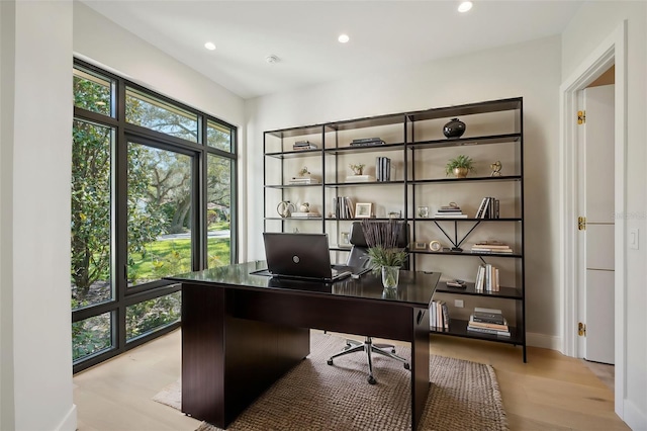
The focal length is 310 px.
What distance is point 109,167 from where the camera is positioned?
108 inches

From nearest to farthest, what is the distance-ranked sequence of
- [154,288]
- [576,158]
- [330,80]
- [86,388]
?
[86,388]
[576,158]
[154,288]
[330,80]

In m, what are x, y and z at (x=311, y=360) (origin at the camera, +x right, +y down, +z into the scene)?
(-0.10, 1.21, 2.62)

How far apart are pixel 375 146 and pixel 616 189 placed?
195 cm

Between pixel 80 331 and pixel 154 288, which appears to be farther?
pixel 154 288

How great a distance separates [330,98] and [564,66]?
2.33 metres

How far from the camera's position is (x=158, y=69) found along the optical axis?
3.10 metres

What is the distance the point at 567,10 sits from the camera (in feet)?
8.27

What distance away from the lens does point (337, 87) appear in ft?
12.5

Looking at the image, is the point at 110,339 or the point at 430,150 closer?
the point at 110,339

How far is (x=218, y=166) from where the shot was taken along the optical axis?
4.08m

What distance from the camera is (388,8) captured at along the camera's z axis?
247 cm

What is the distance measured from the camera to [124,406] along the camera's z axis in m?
2.02

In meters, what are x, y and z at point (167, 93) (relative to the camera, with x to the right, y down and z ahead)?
(-1.60, -1.25, 3.21)

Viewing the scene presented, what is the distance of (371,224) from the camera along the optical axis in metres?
1.88

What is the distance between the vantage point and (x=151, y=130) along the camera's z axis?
308 cm

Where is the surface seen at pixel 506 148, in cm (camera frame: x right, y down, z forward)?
(179, -66, 306)

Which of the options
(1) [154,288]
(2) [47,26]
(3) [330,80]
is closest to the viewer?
(2) [47,26]

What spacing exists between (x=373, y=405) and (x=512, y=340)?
1470mm

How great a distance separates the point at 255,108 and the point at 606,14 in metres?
3.60

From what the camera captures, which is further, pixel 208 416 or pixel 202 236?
pixel 202 236

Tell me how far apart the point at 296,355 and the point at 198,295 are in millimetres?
1039

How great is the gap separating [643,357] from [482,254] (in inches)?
50.2
